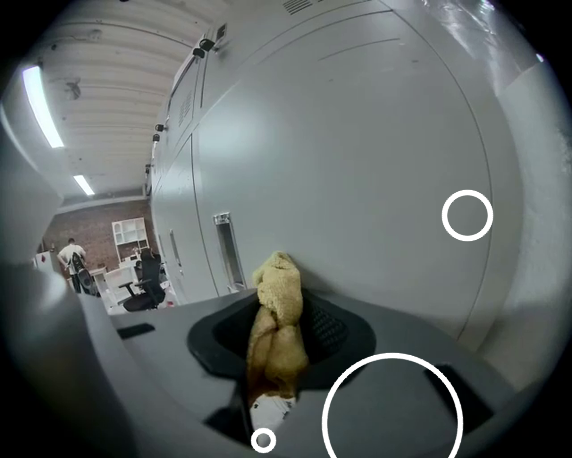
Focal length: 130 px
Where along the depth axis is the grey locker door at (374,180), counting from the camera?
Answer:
6.4 cm
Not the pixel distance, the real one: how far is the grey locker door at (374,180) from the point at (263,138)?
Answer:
8.8 cm
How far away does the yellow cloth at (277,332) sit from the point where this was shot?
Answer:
8.0 cm
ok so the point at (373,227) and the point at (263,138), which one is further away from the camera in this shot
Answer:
the point at (263,138)
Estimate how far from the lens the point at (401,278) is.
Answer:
6.2 cm
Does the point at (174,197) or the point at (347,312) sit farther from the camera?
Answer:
the point at (174,197)
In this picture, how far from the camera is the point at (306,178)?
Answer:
8.6 cm
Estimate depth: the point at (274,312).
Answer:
8.6 cm
